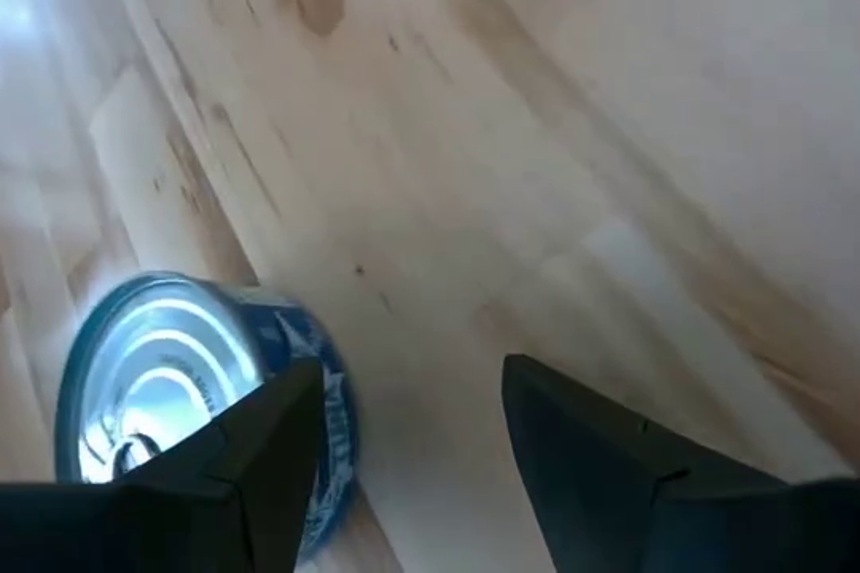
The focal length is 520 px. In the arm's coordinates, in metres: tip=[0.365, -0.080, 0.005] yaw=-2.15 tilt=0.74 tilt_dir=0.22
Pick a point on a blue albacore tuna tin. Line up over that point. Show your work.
Blue albacore tuna tin: pixel (187, 339)
Where the gripper would land: (448, 379)
Error right in the image ~ -0.052 m
Error up in the image ~ 0.009 m
Image right, in the arm's axes = (cos(yaw), sin(yaw)) = (cos(-2.15), sin(-2.15)) = (-0.547, -0.837)
Image up, in the arm's axes = (-sin(yaw), cos(yaw)) = (0.837, -0.547)
Move = error right * image right + error up * image up = -0.052 * (-0.547, -0.837) + 0.009 * (0.837, -0.547) = (0.036, 0.039) m
Goal = tip + move = (0.365, -0.080) + (0.036, 0.039) = (0.401, -0.041) m
Distance to move = sqrt(0.036**2 + 0.039**2) = 0.053 m
Lined up to begin with (within 0.02 m)? 0.053 >= 0.02, so no
